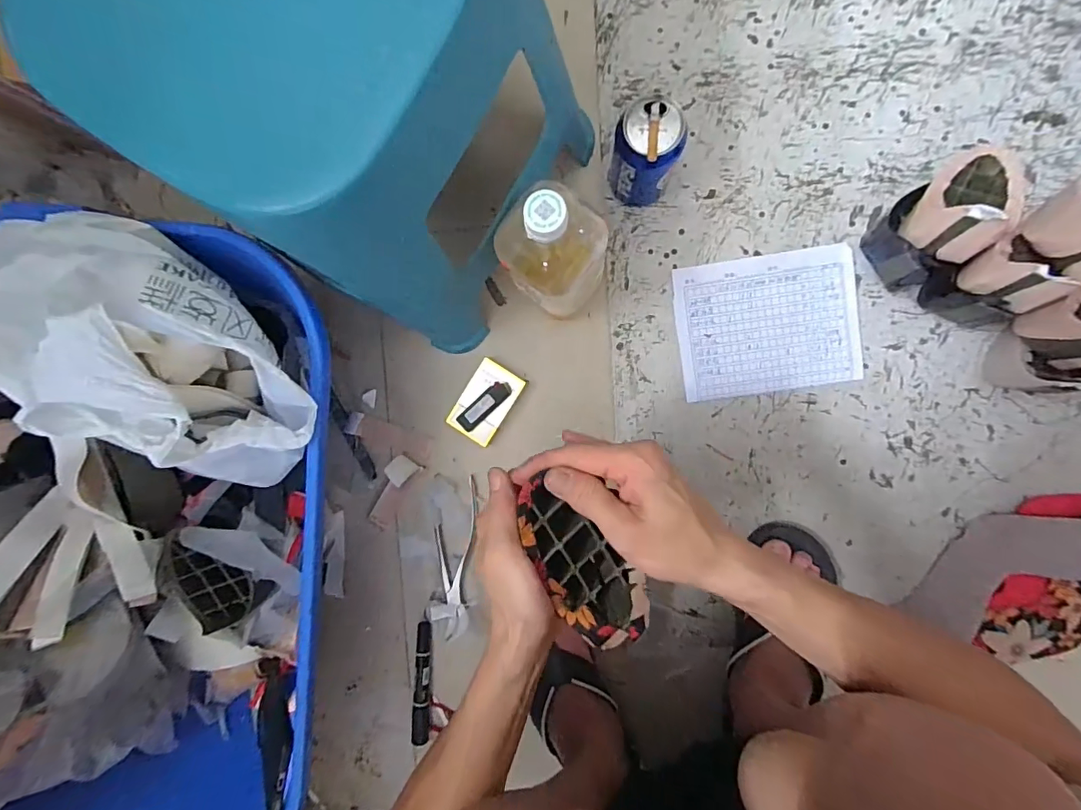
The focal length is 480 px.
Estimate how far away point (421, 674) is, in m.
0.566
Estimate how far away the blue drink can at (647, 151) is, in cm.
48.0
